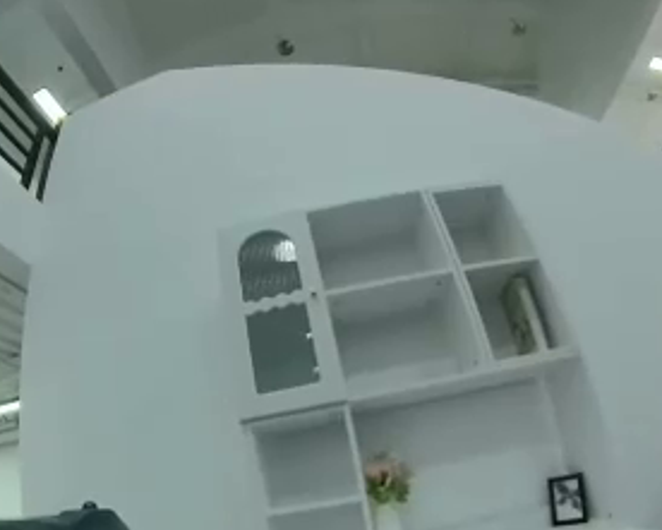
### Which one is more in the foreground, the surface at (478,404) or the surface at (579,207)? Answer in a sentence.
In the depth comparison of the surface at (478,404) and the surface at (579,207), the closer one is the surface at (478,404).

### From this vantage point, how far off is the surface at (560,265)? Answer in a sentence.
The image puts the surface at (560,265) at a depth of 1.391 meters.

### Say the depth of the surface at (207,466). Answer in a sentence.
From the viewpoint of this photo, the surface at (207,466) is 1.030 meters away.

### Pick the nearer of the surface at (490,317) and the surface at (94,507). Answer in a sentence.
Of the surface at (94,507) and the surface at (490,317), the one nearer the lens is the surface at (94,507).

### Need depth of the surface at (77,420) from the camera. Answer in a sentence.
Looking through the camera, the surface at (77,420) is about 1.141 meters away.

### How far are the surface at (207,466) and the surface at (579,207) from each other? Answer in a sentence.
The real-world distance between the surface at (207,466) and the surface at (579,207) is approximately 1.880 meters.

